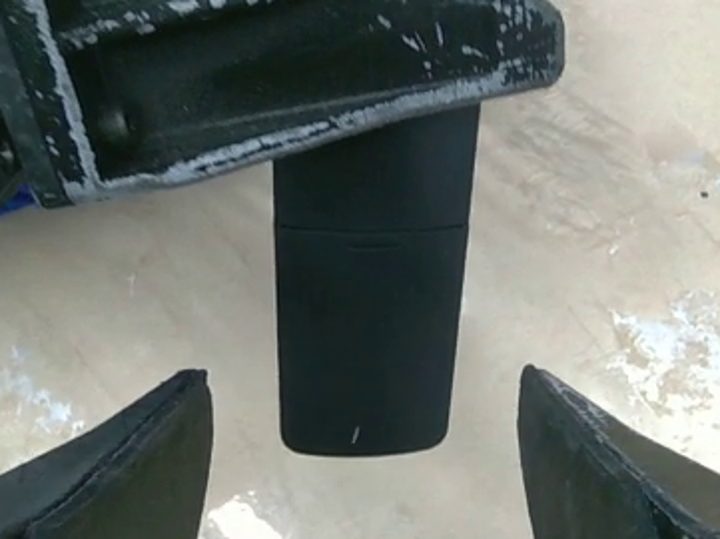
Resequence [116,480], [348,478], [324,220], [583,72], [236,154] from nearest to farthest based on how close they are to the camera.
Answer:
[116,480], [236,154], [324,220], [348,478], [583,72]

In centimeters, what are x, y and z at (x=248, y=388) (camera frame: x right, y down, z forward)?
(-5.2, 5.5, 36.3)

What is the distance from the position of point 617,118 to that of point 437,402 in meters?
0.239

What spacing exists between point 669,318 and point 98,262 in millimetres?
272

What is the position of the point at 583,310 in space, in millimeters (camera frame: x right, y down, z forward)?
(99, 18, 345)

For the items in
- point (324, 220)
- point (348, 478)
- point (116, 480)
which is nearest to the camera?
point (116, 480)

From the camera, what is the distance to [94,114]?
0.373ft

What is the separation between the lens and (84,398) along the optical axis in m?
0.376

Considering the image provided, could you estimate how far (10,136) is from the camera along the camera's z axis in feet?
0.370

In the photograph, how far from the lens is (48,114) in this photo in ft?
0.353

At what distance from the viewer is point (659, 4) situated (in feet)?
1.236

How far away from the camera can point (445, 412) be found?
0.177 meters

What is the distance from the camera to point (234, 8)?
0.387ft

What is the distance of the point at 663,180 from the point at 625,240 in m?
0.033

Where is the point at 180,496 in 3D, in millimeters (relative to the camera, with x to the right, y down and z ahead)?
(-28, 36, 123)

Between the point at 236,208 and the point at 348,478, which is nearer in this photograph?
the point at 348,478

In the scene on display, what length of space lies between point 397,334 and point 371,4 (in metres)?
0.068

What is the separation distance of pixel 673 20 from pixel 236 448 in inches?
11.31

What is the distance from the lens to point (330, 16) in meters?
0.121

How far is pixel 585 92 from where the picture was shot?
0.372 metres

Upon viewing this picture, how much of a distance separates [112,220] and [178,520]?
300mm

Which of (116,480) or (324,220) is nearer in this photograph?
(116,480)
